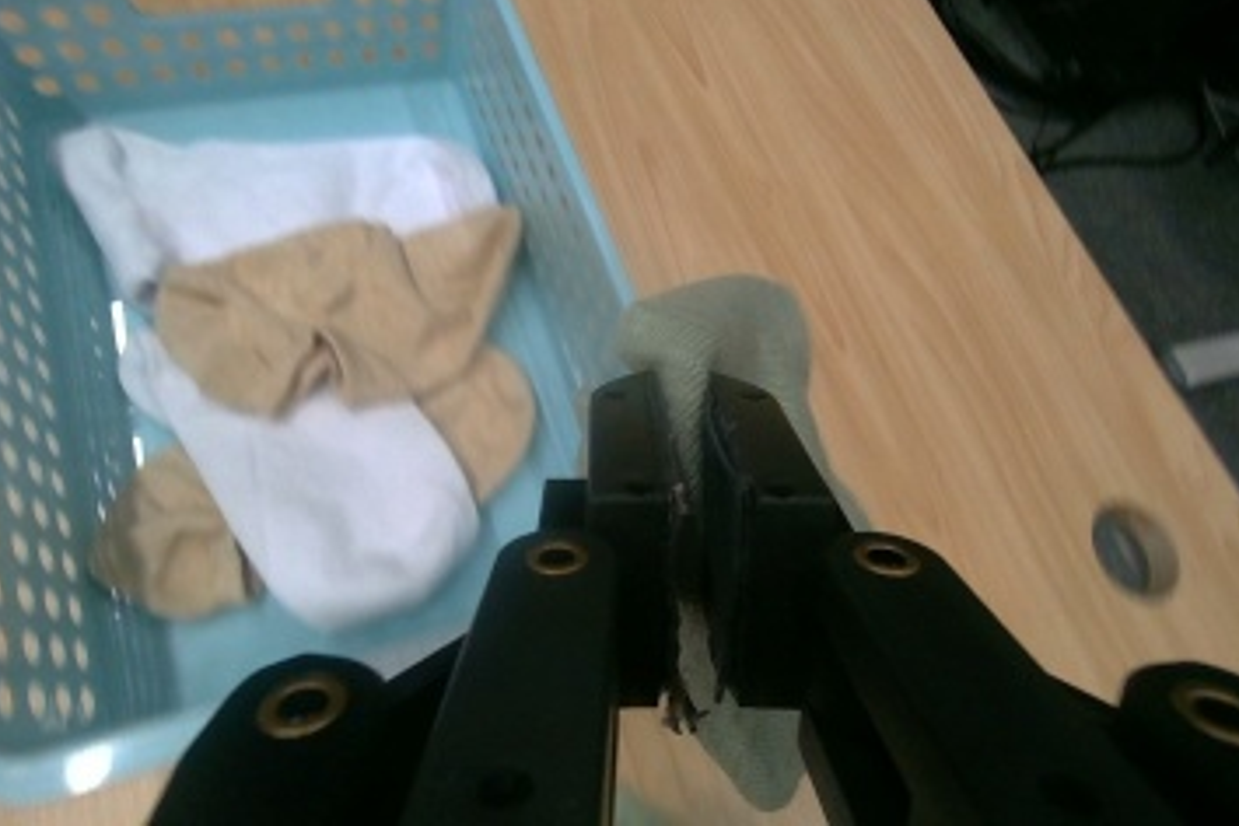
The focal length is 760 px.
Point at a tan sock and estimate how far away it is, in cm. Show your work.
Pixel: (166, 558)
Edges: (127, 492), (196, 614)
Apparent size = sqrt((196 - 127)**2 + (614 - 492)**2) = 140 px
Actual size ~ 5.3 cm
Distance from the camera = focal length * actual size / apparent size = 760 * 5.3 / 140 = 28.8 cm
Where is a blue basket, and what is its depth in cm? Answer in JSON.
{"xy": [89, 684], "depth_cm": 24.1}
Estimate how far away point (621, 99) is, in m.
0.414
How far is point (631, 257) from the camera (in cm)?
37.6
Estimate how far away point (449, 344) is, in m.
0.323
